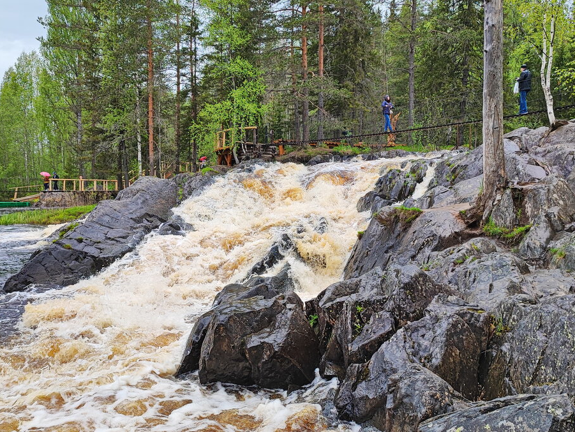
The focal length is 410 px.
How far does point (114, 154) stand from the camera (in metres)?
35.0

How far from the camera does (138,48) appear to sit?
25.5 meters

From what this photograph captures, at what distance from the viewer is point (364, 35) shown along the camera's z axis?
2722 cm

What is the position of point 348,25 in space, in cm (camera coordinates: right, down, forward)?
(400, -1247, 2656)

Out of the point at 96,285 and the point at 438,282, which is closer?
the point at 438,282

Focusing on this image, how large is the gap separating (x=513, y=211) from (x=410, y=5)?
23165 millimetres

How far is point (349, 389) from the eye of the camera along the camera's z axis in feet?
17.2

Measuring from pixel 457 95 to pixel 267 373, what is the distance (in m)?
24.4

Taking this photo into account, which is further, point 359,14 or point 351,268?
point 359,14

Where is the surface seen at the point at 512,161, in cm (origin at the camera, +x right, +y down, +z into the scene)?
(608, -147, 1080)

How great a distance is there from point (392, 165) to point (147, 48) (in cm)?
1733

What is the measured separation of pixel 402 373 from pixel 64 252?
1258 cm

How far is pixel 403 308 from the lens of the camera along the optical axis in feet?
18.9

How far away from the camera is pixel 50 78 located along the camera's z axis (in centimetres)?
4028

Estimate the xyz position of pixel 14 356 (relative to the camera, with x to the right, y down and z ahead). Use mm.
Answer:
(-4962, 2551, 7571)

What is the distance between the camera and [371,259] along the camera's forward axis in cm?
1003

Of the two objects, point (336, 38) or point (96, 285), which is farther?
point (336, 38)

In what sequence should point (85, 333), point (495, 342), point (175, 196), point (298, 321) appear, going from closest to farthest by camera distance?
point (495, 342) < point (298, 321) < point (85, 333) < point (175, 196)

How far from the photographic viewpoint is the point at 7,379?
264 inches

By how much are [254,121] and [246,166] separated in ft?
17.5

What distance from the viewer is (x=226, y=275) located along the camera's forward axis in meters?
12.2

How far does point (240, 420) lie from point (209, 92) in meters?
32.9

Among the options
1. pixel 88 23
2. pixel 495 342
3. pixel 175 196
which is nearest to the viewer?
pixel 495 342
